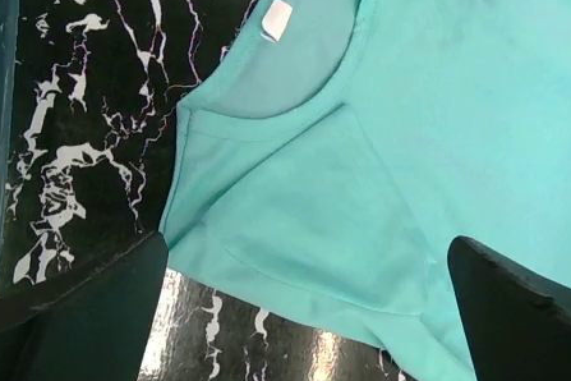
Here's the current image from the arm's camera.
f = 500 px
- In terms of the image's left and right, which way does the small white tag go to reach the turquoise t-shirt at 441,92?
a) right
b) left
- a) right
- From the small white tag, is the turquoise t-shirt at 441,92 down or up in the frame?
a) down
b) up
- a) down
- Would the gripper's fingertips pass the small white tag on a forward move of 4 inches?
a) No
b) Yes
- a) No
